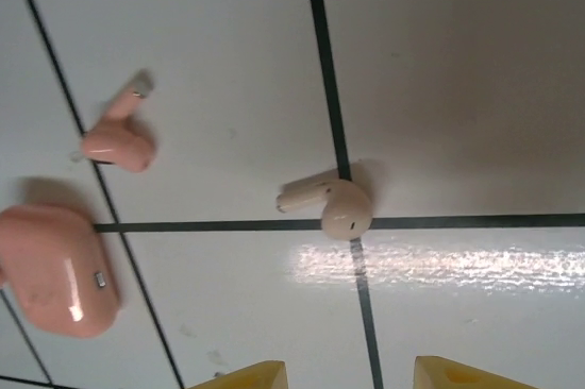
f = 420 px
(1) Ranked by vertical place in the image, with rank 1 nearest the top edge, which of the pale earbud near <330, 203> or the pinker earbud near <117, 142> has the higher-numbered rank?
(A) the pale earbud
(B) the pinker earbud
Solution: A
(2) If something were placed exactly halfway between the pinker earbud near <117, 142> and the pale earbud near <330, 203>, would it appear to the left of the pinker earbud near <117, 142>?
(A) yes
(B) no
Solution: B
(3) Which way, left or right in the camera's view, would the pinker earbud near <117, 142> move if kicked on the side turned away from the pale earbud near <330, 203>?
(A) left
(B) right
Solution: B
